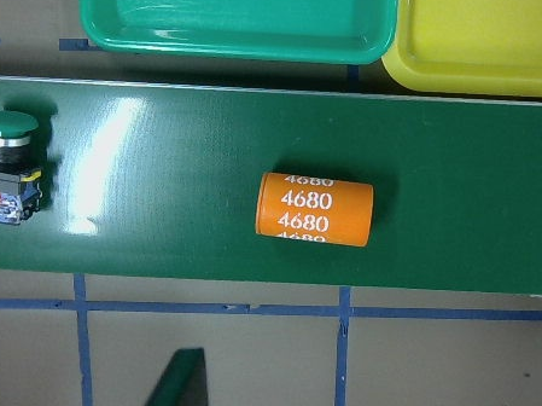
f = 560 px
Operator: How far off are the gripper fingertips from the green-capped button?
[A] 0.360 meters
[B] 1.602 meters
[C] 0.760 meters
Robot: A
